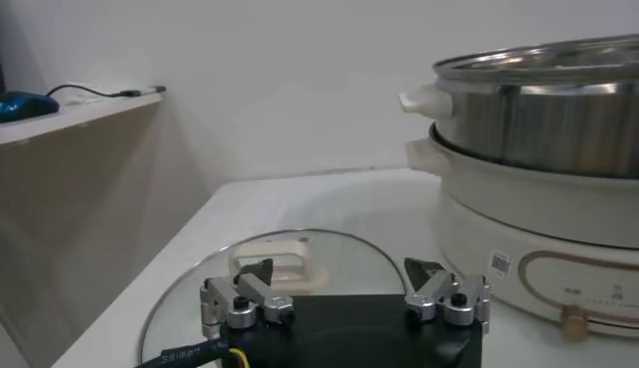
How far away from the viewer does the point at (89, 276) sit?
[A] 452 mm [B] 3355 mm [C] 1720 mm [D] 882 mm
D
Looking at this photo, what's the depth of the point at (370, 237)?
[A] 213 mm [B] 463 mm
B
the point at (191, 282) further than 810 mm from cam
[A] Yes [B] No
B
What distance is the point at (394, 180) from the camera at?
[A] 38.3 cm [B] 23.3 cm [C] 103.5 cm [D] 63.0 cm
D
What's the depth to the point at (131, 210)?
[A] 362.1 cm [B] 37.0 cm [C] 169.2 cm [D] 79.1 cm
D
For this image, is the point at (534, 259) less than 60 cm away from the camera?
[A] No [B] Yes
B
